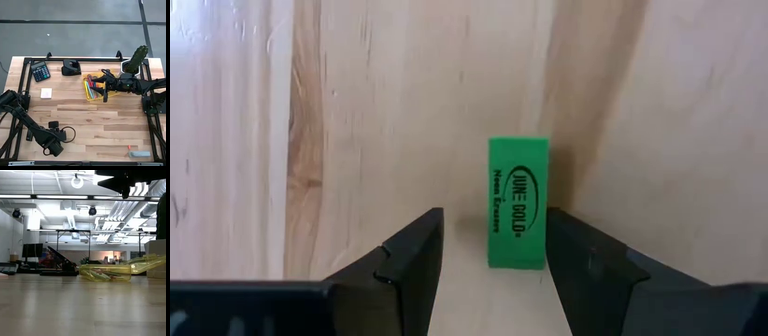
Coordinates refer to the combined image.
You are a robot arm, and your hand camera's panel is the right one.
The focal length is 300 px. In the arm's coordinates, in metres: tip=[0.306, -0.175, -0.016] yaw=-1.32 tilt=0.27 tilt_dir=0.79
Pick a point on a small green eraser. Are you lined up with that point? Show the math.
Small green eraser: at (518, 214)
Going straight down, the gripper lands at: (499, 223)
Error right in the image ≈ 0.007 m
Error up in the image ≈ 0.007 m
Image right, in the arm's axes = (cos(yaw), sin(yaw)) = (cos(-1.32), sin(-1.32)) = (0.248, -0.969)
Image up, in the arm's axes = (-sin(yaw), cos(yaw)) = (0.969, 0.248)
Move = error right * image right + error up * image up = 0.007 * (0.248, -0.969) + 0.007 * (0.969, 0.248) = (0.009, -0.005) m
New position = tip + move = (0.306, -0.175) + (0.009, -0.005) = (0.315, -0.180) m
Length of the move = sqrt(0.009^2 + (-0.005)^2) = 0.010 m
Lined up (within 0.02 m)? 0.010 < 0.02, so yes
